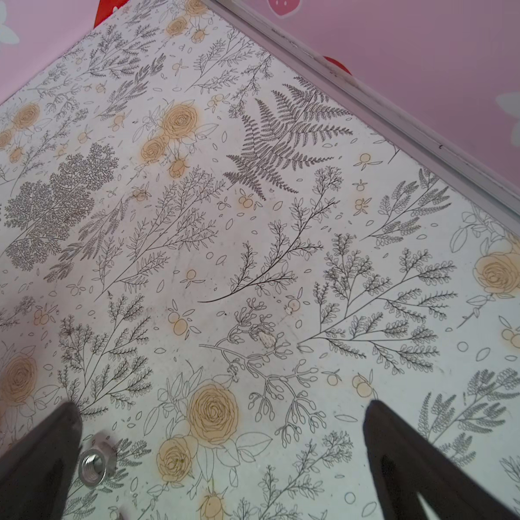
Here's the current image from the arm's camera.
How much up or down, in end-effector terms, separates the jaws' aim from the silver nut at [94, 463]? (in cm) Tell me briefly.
About 14.4 centimeters down.

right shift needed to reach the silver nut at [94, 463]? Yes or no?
No

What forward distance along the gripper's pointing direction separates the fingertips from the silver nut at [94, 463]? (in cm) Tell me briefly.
Approximately 6.9 centimeters.

